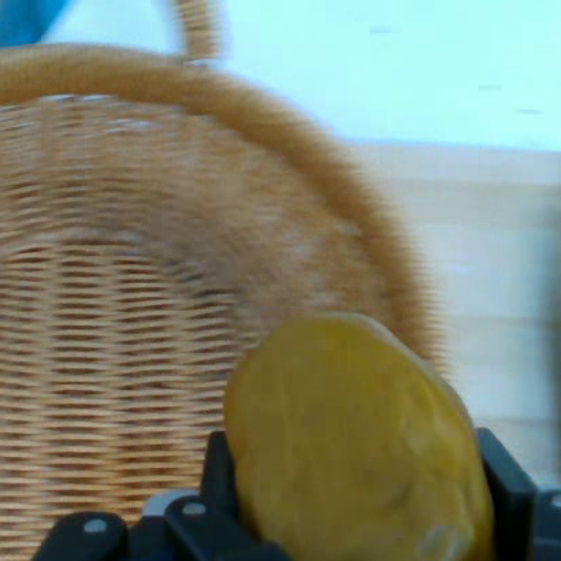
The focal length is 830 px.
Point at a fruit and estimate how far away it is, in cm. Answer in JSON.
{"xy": [357, 465], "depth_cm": 14.5}
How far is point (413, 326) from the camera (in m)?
0.299
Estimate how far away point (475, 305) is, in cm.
37.9
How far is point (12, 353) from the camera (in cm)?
35.1
